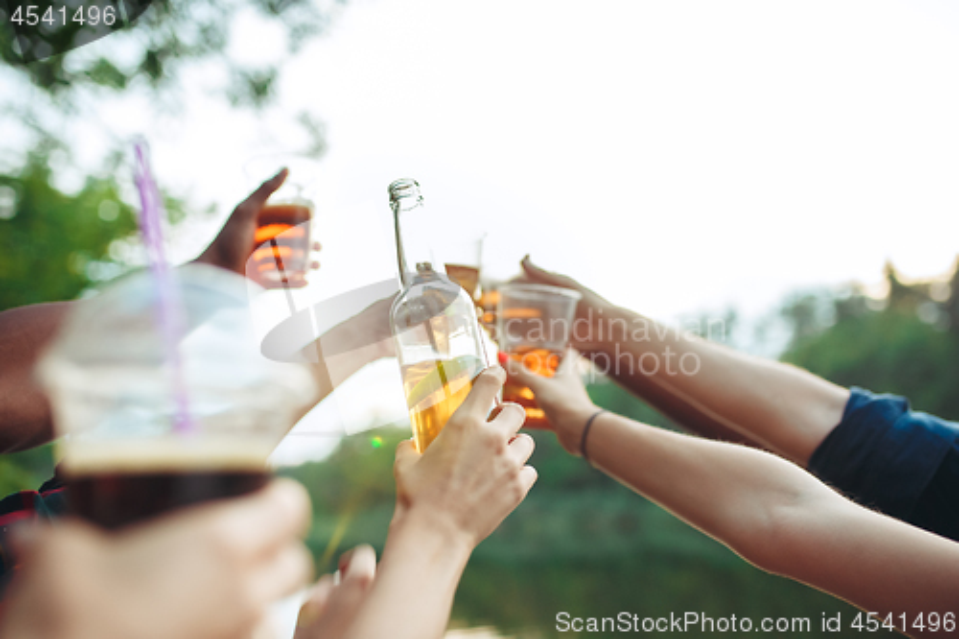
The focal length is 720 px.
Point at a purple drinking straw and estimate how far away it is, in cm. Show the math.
Pixel: (165, 283)
Opposite edges: (139, 141), (188, 432)
Span in the image = √((188 − 139)² + (432 − 141)²) = 295 px
Physical span ≈ 13.5 cm
Depth = focal length × physical span / span in the image = 720 × 13.5 / 295 = 32.9 cm
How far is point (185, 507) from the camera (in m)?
0.301
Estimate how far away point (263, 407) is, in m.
0.330
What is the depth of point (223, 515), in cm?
30.4
